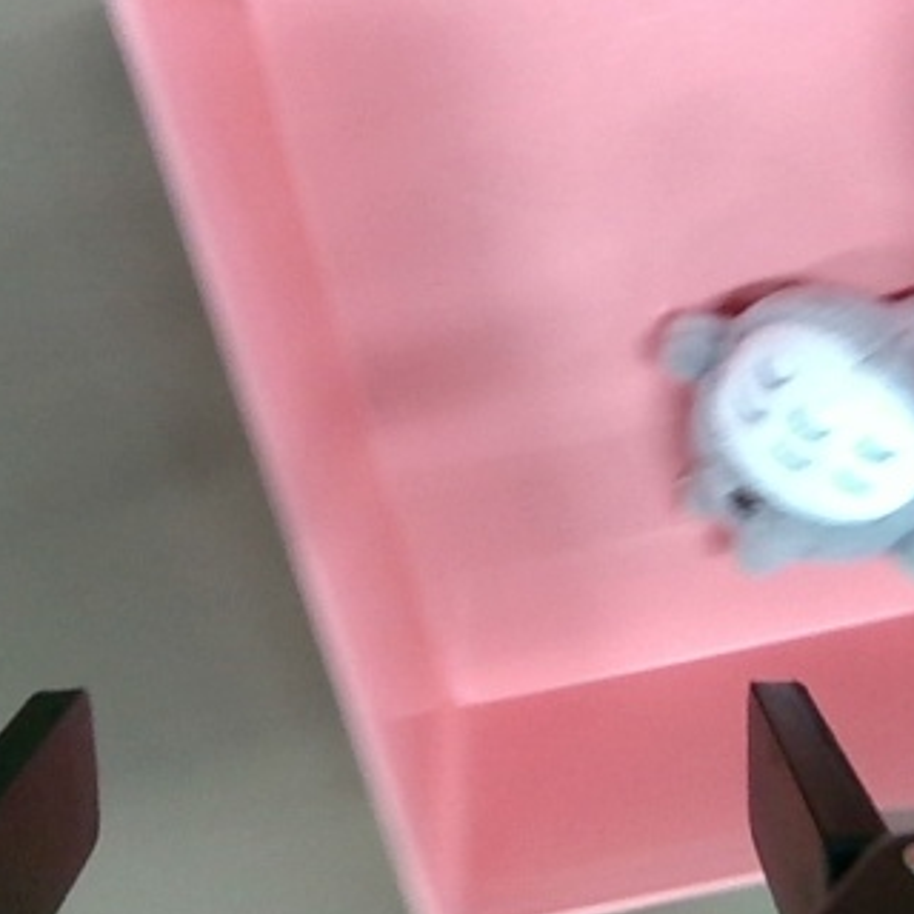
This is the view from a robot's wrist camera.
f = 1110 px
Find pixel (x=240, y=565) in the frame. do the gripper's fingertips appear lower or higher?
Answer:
lower
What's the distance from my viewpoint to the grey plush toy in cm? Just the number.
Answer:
33.3
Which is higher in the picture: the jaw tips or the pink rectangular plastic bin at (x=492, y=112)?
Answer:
the pink rectangular plastic bin at (x=492, y=112)
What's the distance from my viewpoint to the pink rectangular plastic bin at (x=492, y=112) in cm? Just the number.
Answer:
36.1
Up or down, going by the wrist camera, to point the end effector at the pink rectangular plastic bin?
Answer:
up
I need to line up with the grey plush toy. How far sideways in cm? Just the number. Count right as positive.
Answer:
11.5
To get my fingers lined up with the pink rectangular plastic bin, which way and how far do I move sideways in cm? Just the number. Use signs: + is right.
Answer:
1.2
